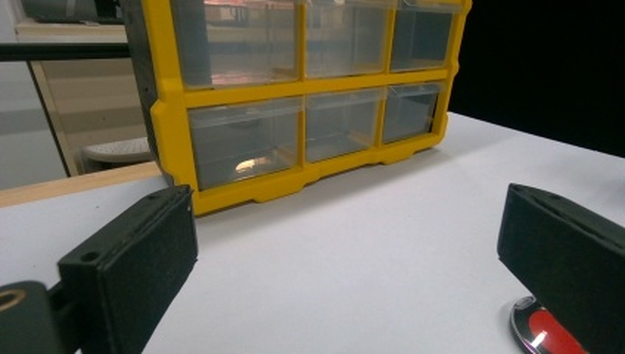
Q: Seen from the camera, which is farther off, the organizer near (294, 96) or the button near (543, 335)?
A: organizer
